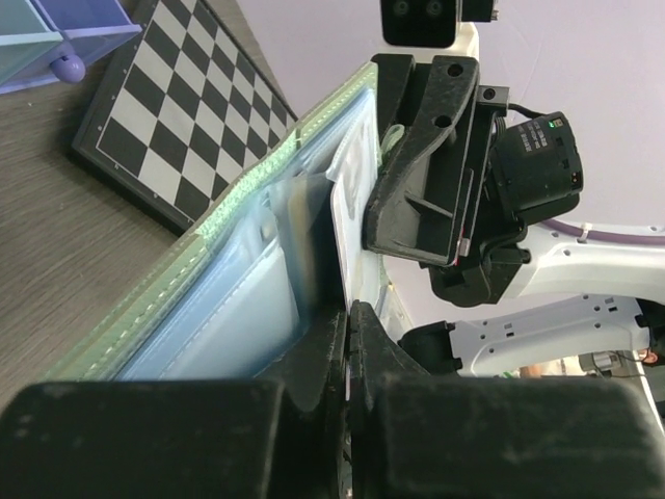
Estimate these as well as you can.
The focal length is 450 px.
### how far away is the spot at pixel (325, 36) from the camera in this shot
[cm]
67.3 centimetres or so.

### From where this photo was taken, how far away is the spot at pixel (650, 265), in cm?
It's 35.0 centimetres away.

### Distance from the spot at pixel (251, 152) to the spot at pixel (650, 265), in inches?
Estimated: 15.8 inches.

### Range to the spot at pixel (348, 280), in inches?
The spot at pixel (348, 280) sits about 5.1 inches away.

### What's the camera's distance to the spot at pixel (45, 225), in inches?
About 11.4 inches from the camera.

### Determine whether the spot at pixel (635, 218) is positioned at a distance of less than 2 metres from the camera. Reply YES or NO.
YES

